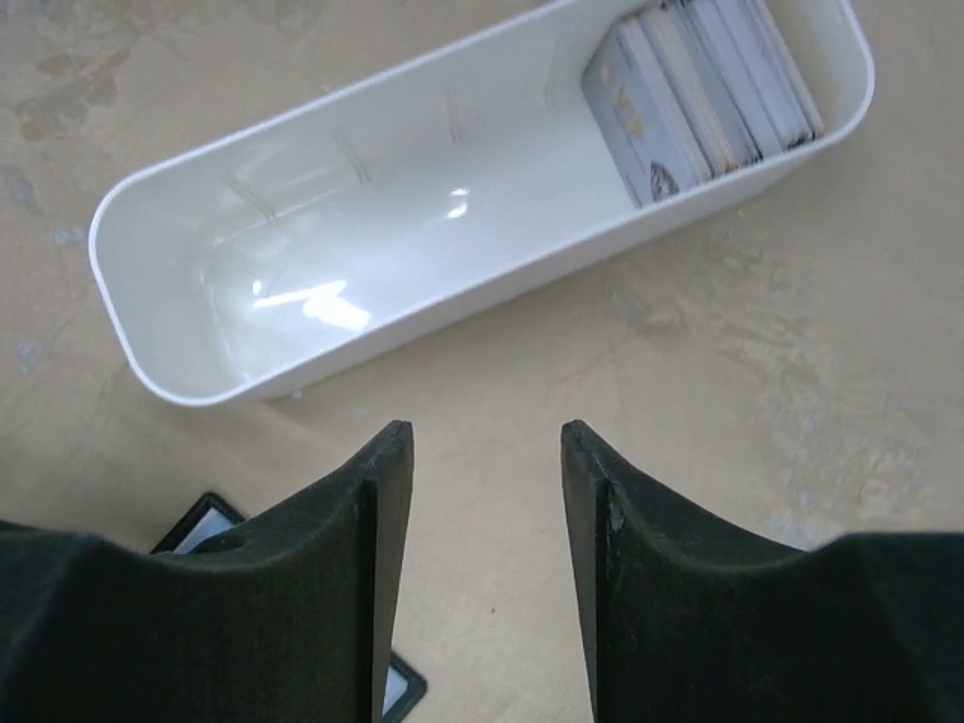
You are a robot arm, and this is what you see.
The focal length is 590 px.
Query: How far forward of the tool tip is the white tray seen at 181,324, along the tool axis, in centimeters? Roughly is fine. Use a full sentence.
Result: The forward distance from the fingertips along the gripper's axis to the white tray seen at 181,324 is 12 cm.
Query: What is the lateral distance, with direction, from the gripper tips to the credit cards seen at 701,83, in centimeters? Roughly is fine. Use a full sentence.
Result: Lining my fingers up with the credit cards seen at 701,83 takes a sideways move of 10 cm to the right.
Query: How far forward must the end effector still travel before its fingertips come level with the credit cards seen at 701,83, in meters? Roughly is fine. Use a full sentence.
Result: Moving straight along its axis, the tool tip reaches the level of the credit cards seen at 701,83 after 0.19 m.
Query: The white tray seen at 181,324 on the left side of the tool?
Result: Yes.
